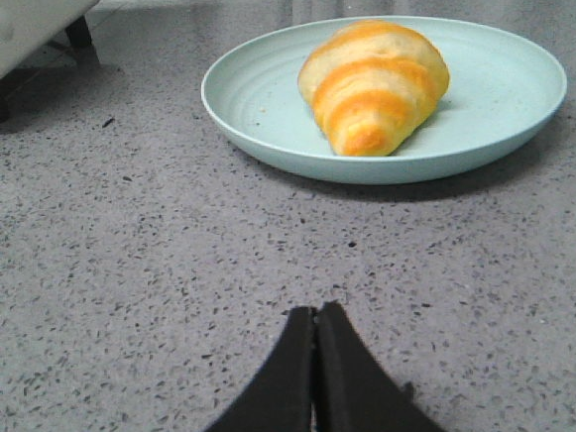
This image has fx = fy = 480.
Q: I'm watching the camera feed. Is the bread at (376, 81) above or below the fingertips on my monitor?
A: The bread at (376, 81) appears above the fingertips in the photo.
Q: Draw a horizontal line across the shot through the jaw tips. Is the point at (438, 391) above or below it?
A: In the shot, the point at (438, 391) is below the jaw tips.
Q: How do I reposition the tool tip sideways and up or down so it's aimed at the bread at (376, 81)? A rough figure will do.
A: Right: 1 inch and up: 2 inches.
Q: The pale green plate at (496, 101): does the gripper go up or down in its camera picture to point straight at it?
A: Up.
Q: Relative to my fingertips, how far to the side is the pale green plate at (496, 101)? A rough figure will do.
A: Right: 4 inches.
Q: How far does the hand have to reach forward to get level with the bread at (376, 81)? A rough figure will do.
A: ~6 inches.
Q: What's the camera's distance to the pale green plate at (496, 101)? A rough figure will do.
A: ~11 inches.
